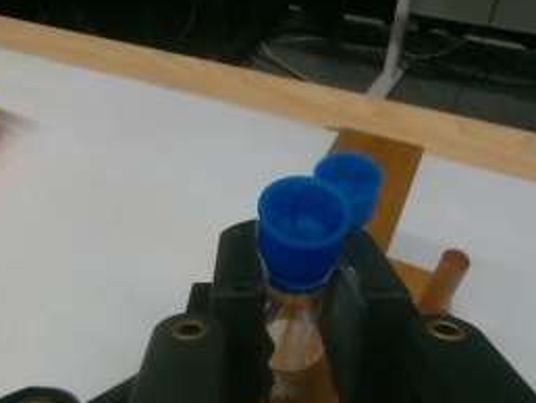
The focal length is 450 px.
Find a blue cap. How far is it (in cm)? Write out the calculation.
Location: (350, 169)
Opposite edges: (334, 154), (375, 208)
Apparent size = √((375 − 334)² + (208 − 154)²) = 68 px
Physical size ≈ 1.4 cm
Depth = focal length × physical size ÷ apparent size = 450 × 1.4 ÷ 68 = 9.3 cm
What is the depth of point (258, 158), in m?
0.319
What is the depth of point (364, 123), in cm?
38.4
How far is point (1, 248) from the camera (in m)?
0.266
